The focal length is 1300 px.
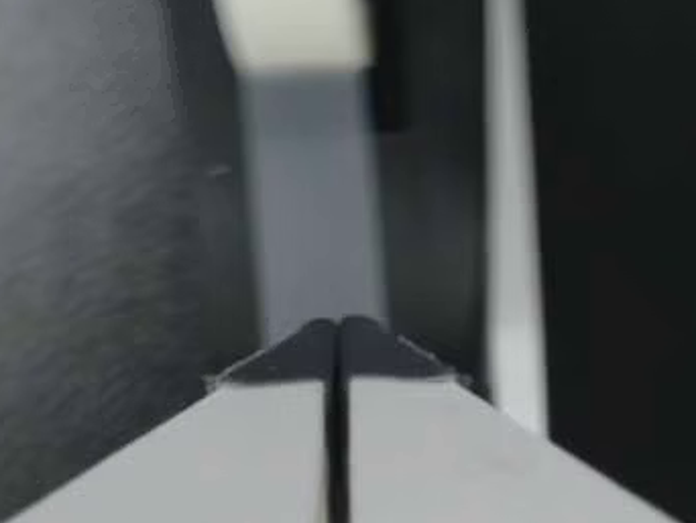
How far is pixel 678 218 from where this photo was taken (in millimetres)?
261

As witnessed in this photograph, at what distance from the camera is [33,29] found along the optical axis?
271 millimetres

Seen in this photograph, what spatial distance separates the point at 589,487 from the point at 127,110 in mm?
208

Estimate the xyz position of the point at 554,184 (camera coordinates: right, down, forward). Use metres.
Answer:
(0.041, -0.015, 0.263)

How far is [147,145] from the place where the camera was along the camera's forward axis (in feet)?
0.885

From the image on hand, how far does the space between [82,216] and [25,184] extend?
1.4 cm

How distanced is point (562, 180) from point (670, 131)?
2.3 centimetres

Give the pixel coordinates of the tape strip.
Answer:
[312,206]

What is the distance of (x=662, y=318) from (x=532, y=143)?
4.4 centimetres

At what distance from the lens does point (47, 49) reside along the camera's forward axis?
27.1 centimetres

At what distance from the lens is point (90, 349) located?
0.275 m

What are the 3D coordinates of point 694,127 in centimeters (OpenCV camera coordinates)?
(6.8, -2.6, 26.0)

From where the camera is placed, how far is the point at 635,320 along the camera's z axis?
0.264m

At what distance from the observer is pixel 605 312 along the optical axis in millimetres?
264

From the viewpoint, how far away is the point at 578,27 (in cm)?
26.1
